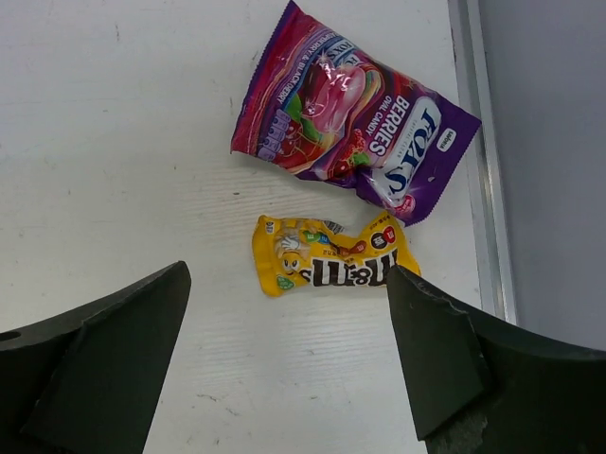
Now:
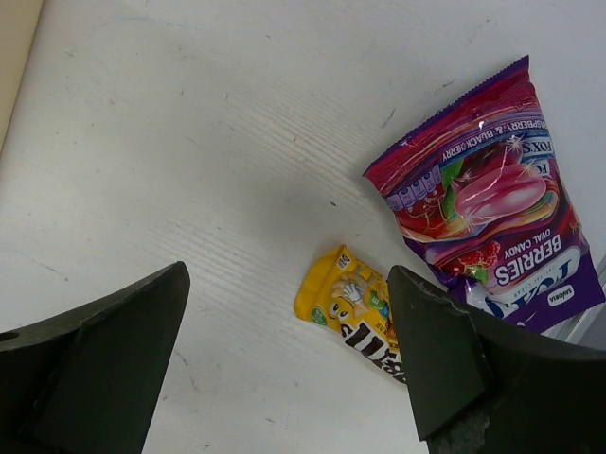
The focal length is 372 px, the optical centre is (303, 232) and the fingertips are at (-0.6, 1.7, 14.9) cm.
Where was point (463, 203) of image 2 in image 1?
[320, 123]
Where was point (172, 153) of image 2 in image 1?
[92, 240]
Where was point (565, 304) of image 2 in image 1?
[455, 142]
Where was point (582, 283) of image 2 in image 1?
[456, 120]
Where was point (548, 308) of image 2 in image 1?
[443, 154]
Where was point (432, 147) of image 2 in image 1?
[265, 99]
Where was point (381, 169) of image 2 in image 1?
[239, 138]
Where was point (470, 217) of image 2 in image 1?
[331, 128]
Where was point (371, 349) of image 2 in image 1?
[334, 275]
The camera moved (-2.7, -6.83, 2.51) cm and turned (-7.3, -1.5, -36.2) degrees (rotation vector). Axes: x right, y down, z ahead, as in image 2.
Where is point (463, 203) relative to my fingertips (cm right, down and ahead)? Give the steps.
In image 1: (320, 123)
Lens distortion: small
Corrected for the turn = (320, 123) rotated by (7.3, 1.5, 36.2) degrees = (409, 108)
Parallax in y = 108 - 203 = -95 px
Pixels from centre = 108 - 232 = -124 px
Depth = (focal length * move down - pixels from centre * move ahead) / parallax = (372 * (-6.83) - (-124) * 2.51) / (-95) = (-2540.76 - (-311.24)) / (-95) = -2229.52 / (-95) = 23.5 cm
Right of the camera = (x - centre x) * depth / focal length = (463 - 303) * 23.5 / 372 = 10.1 cm
Down from the camera = (y - centre y) * depth / focal length = (203 - 232) * 23.5 / 372 = -1.8 cm
From the fingertips = (right, down, depth) - fingertips = (10.1, -1.8, 23.5) - (-0.6, 1.7, 14.9) = (10.7, -3.5, 8.6) cm
Between the fingers? no
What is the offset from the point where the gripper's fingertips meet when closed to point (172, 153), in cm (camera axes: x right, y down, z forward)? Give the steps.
In image 1: (92, 240)
Lens distortion: small
Corrected for the turn = (92, 240) rotated by (7.3, 1.5, 36.2) degrees = (149, 70)
Parallax in y = 70 - 153 = -83 px
Pixels from centre = 70 - 232 = -162 px
Depth = (focal length * move down - pixels from centre * move ahead) / parallax = (372 * (-6.83) - (-162) * 2.51) / (-83) = (-2540.76 - (-406.62)) / (-83) = -2134.14 / (-83) = 25.7 cm
Right of the camera = (x - centre x) * depth / focal length = (172 - 303) * 25.7 / 372 = -9.1 cm
Down from the camera = (y - centre y) * depth / focal length = (153 - 232) * 25.7 / 372 = -5.5 cm
From the fingertips = (right, down, depth) - fingertips = (-9.1, -5.5, 25.7) - (-0.6, 1.7, 14.9) = (-8.5, -7.2, 10.8) cm
Between the fingers? no
